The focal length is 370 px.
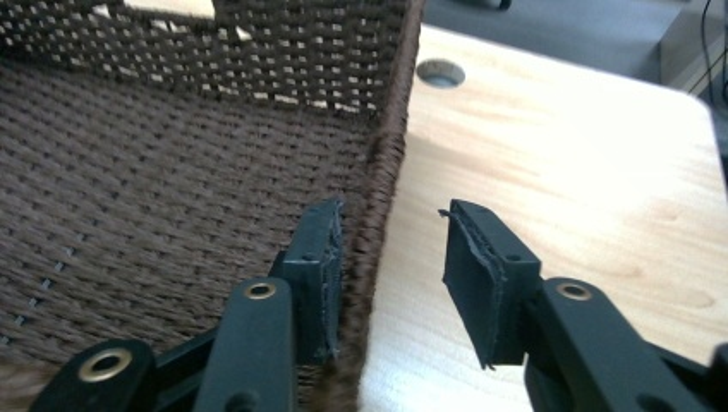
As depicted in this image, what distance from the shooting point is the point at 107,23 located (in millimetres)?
284

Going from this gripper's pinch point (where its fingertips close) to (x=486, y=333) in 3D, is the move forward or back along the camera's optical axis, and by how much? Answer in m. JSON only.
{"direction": "back", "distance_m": 0.035}

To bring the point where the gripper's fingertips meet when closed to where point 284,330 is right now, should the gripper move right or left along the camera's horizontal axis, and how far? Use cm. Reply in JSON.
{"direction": "left", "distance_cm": 2.1}

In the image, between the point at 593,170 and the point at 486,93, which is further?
the point at 486,93

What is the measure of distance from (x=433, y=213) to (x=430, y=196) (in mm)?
16

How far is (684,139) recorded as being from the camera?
0.33 meters

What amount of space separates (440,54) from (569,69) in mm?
135

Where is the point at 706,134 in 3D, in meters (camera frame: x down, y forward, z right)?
(-0.064, 0.333, 0.308)

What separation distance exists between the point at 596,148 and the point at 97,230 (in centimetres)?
38.0

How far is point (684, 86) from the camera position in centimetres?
125.8

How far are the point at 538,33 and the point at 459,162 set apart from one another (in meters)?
1.66

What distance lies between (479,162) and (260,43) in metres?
0.19

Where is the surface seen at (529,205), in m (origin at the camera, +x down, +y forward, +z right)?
(0.000, 0.275, 0.123)

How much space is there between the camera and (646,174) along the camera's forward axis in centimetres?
30.0

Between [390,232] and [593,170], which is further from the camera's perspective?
[593,170]

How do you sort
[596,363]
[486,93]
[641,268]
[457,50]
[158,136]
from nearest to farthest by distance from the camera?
1. [596,363]
2. [641,268]
3. [158,136]
4. [486,93]
5. [457,50]

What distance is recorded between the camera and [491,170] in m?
0.29

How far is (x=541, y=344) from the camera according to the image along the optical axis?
0.07 meters

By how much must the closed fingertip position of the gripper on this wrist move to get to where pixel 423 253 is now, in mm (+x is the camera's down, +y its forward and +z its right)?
(25, 134, 31)

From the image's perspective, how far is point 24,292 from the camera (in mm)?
205

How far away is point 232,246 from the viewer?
228 millimetres

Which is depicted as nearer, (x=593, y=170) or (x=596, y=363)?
(x=596, y=363)

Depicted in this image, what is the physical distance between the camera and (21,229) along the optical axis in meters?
0.23

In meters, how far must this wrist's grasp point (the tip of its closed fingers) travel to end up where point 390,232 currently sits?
0.14

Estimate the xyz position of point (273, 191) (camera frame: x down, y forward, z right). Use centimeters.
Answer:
(-1.0, 25.5, -6.1)

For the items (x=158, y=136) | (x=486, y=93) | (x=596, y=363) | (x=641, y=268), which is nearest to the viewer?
(x=596, y=363)

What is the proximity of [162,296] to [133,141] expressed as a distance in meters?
0.14
